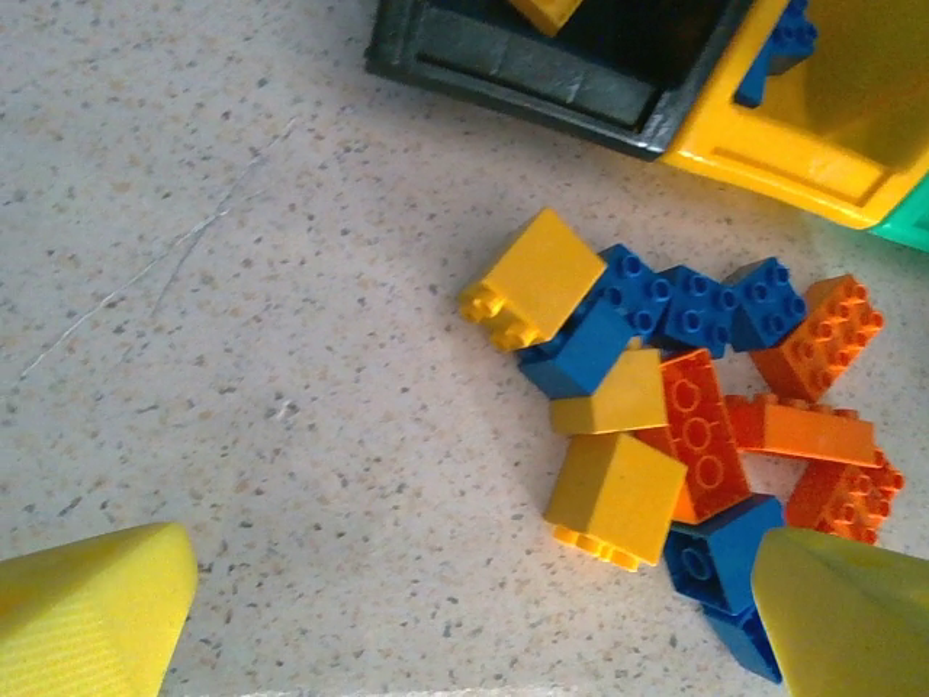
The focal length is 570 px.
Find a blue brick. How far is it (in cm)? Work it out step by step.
Pixel: (707, 555)
Opposite edges: (698, 600), (734, 507)
Apparent size = √((734 − 698)² + (600 − 507)²) = 100 px
True size ≈ 4.0 cm
Distance from the camera = focal length × true size ÷ apparent size = 570 × 4.0 ÷ 100 = 22.8 cm
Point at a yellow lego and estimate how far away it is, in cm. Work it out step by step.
Pixel: (617, 490)
Opposite edges: (595, 555), (636, 440)
Apparent size = √((636 − 595)² + (555 − 440)²) = 122 px
True size ≈ 4.3 cm
Distance from the camera = focal length × true size ÷ apparent size = 570 × 4.3 ÷ 122 = 20.1 cm
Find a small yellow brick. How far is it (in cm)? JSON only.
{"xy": [627, 402], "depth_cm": 20.3}
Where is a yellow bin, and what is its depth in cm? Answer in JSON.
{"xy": [804, 134], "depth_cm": 23.2}
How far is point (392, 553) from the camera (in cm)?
19.9
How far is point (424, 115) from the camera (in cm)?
22.4
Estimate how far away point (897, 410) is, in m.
0.298
